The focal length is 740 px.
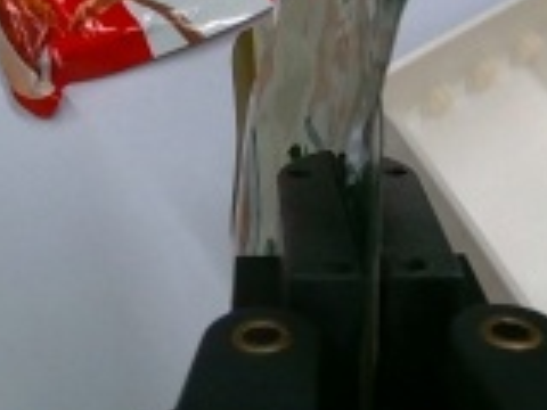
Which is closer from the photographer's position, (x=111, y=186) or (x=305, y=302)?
(x=305, y=302)

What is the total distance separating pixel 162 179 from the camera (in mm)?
296

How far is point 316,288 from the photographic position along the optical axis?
0.259 ft

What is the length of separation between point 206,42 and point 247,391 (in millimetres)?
270

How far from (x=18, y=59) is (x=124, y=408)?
141mm

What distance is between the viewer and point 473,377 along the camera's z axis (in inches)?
2.68

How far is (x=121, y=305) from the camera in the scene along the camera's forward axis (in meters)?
0.278

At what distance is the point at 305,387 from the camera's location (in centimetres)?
6.5

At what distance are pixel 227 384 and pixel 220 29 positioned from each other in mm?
265

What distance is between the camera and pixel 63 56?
0.296 m

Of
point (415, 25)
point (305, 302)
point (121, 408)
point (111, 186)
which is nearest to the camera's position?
point (305, 302)

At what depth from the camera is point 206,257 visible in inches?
11.27

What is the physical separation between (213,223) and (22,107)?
9.3cm

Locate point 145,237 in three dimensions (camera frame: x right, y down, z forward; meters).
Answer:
(-0.049, 0.012, 0.288)

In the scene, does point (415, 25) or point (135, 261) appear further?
point (415, 25)

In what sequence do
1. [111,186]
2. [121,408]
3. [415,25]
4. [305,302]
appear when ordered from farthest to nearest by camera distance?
[415,25], [111,186], [121,408], [305,302]

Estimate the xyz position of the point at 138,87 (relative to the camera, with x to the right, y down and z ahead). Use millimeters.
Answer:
(-57, -50, 310)

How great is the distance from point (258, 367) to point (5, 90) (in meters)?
0.268

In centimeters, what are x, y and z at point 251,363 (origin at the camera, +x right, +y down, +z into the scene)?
(-0.2, 1.4, 6.9)

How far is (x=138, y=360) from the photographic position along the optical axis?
0.272m

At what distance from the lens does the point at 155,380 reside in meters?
0.270
